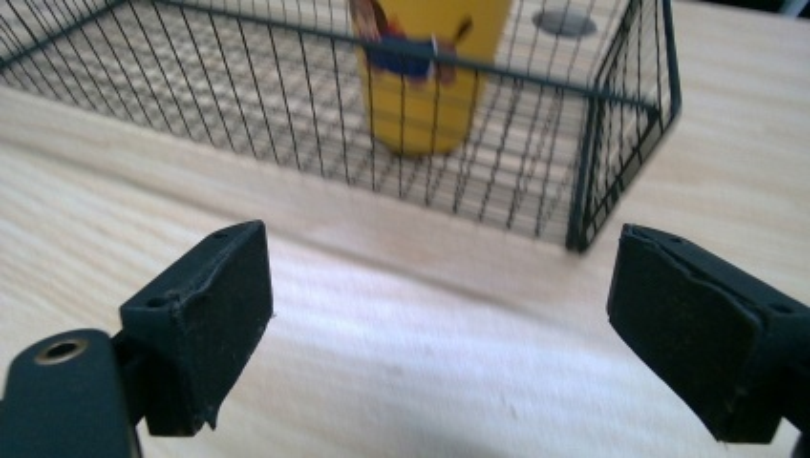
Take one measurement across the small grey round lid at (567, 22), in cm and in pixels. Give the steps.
Real size ≈ 4.9 cm
Edge pixels: (533, 22), (593, 22)
Size in pixels = 593 − 533 = 60 px
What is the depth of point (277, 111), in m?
0.241
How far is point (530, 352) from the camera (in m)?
0.154
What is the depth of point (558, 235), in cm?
18.9
